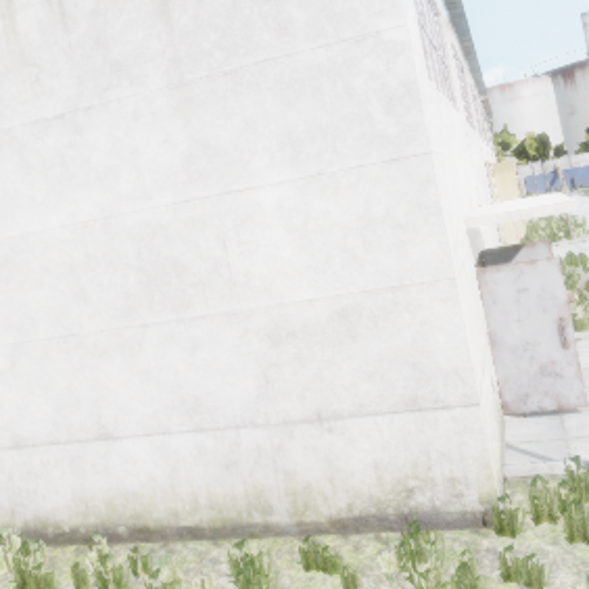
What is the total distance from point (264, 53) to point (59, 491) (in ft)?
19.7

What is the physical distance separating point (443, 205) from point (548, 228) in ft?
87.7

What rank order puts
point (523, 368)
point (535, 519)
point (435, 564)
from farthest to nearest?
point (523, 368)
point (535, 519)
point (435, 564)

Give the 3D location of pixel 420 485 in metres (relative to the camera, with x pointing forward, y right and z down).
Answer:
(7.49, 1.36, 1.97)

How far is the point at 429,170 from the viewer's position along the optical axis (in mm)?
6826

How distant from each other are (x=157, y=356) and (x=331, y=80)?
3.83 metres

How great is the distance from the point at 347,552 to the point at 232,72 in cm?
531

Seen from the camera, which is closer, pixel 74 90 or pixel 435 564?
pixel 435 564

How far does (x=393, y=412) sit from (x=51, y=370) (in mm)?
4319

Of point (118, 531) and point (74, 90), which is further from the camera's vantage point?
point (118, 531)

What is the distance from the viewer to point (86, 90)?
7874mm

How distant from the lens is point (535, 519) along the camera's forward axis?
7.16 metres

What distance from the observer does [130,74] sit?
7664 mm

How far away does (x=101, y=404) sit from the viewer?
857 centimetres

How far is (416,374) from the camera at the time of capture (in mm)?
7281

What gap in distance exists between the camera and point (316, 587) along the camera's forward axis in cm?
697

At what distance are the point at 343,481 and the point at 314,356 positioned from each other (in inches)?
55.4

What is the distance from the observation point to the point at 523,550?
6829 mm

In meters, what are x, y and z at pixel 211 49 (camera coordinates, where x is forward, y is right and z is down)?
(7.30, -0.94, -2.82)

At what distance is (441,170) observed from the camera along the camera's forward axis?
7513 millimetres

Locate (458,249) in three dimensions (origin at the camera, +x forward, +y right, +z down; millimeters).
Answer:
(7799, 1930, -571)

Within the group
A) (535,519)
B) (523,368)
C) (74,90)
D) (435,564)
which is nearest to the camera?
(435,564)
